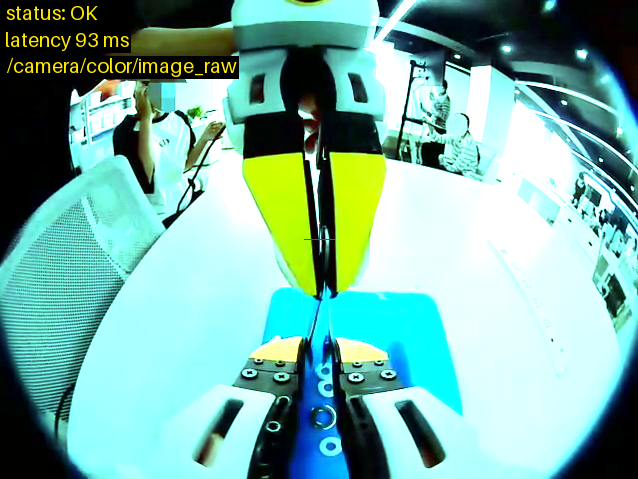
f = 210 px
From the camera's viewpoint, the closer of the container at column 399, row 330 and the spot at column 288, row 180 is the spot at column 288, row 180.
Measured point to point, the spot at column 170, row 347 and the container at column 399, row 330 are 206 millimetres apart.
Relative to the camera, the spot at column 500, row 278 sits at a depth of 232 millimetres.
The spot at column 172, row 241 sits 253 millimetres from the camera.
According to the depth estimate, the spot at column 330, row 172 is 67 millimetres from the camera.
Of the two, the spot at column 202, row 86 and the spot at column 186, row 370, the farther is the spot at column 202, row 86.
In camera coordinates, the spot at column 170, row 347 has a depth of 138 millimetres.
